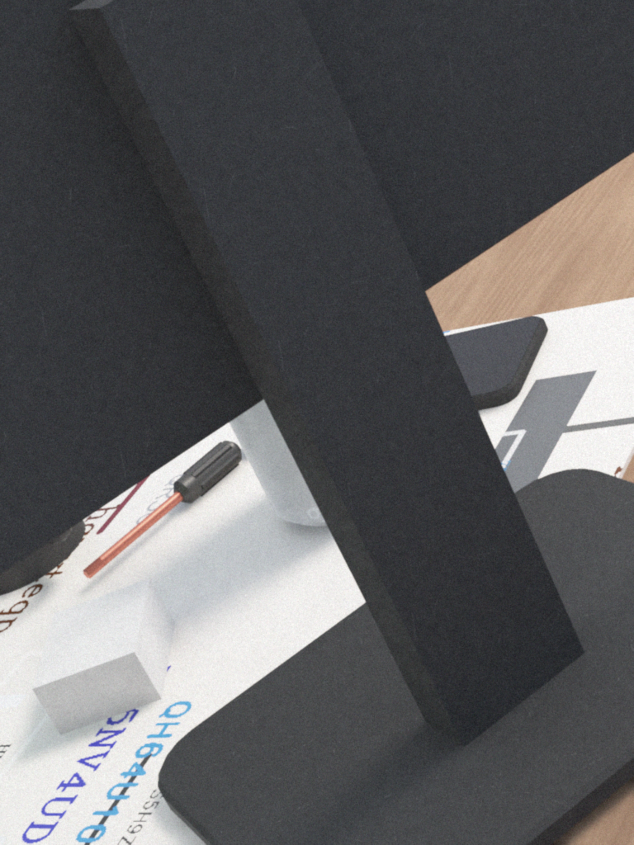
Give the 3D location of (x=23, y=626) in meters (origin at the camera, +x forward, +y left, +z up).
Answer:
(0.804, 0.141, -0.098)

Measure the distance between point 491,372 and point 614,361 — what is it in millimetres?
60

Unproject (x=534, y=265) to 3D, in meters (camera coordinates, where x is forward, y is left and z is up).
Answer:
(0.927, -0.120, 0.087)

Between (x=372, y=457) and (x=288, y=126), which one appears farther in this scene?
(x=372, y=457)

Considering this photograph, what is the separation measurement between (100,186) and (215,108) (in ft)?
0.142

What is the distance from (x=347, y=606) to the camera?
69.5cm

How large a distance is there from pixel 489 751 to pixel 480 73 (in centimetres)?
22.4

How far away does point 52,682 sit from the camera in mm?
691

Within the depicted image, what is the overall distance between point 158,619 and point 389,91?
285 millimetres

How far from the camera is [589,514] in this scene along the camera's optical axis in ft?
2.159

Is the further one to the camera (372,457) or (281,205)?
(372,457)

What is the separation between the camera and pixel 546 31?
557mm

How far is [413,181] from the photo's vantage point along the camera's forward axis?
21.43 inches

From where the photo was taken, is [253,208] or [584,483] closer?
[253,208]

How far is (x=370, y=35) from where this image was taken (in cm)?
52.7

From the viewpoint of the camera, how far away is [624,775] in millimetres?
528

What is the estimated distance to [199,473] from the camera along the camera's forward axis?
839 mm
